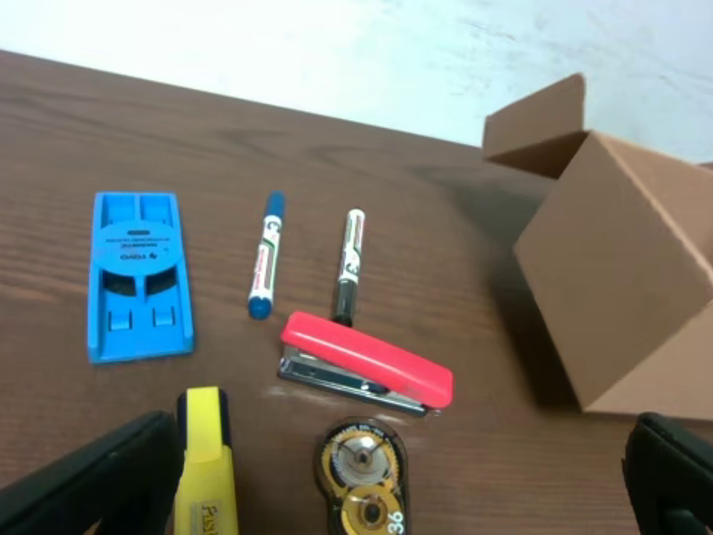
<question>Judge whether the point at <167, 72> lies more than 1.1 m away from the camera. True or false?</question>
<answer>false</answer>
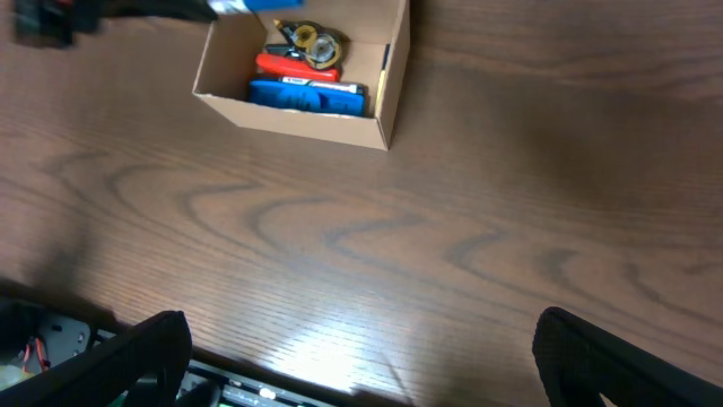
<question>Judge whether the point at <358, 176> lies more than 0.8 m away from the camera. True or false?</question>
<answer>false</answer>
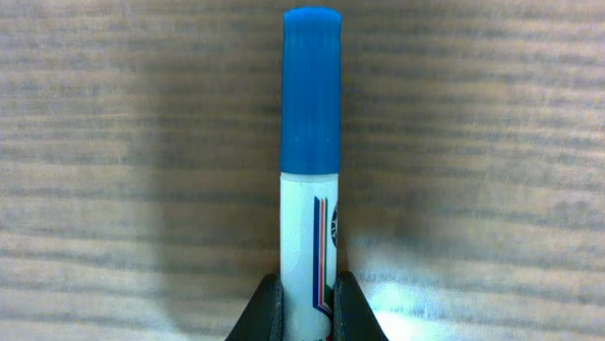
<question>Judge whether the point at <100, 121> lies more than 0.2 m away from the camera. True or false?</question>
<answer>false</answer>
